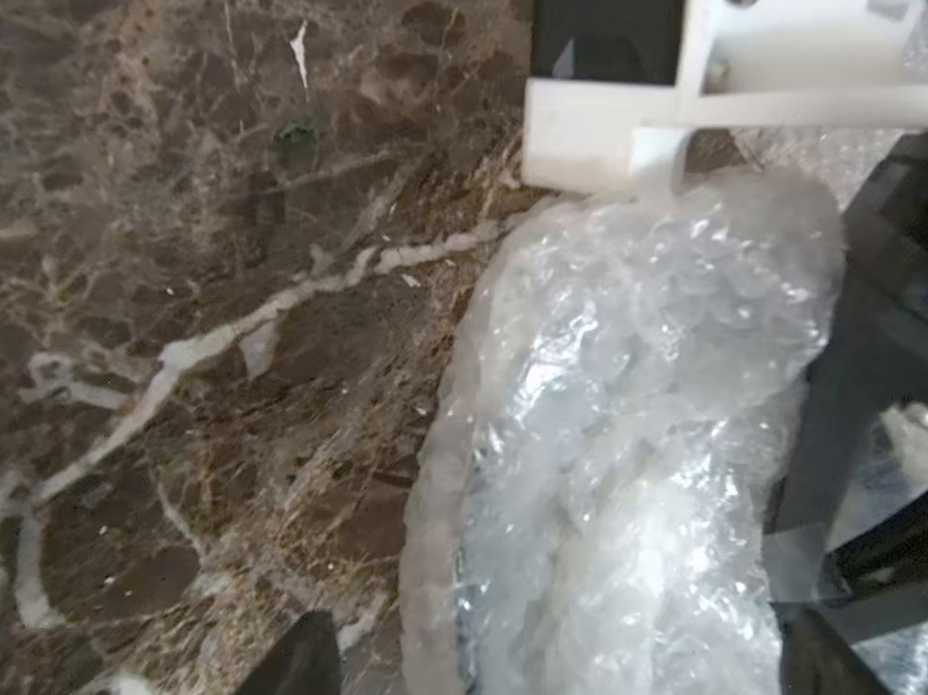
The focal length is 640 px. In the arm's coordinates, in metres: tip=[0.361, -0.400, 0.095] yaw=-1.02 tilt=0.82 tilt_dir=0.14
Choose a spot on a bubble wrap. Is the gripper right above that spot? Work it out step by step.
Bubble wrap: pixel (589, 624)
Going straight down, the gripper lands at: (506, 615)
Error right in the image: about 0.017 m
Error up in the image: about -0.003 m
Image right, in the arm's axes = (cos(yaw), sin(yaw)) = (cos(-1.02), sin(-1.02)) = (0.523, -0.852)
Image up, in the arm's axes = (-sin(yaw), cos(yaw)) = (0.852, 0.523)
Move = error right * image right + error up * image up = 0.017 * (0.523, -0.852) + (-0.003) * (0.852, 0.523) = (0.006, -0.016) m
Target = tip + move = (0.361, -0.400) + (0.006, -0.016) = (0.367, -0.416) m
Length of the move = sqrt(0.006^2 + (-0.016)^2) = 0.017 m
Lined up (within 0.02 m)? 0.017 < 0.02, so yes
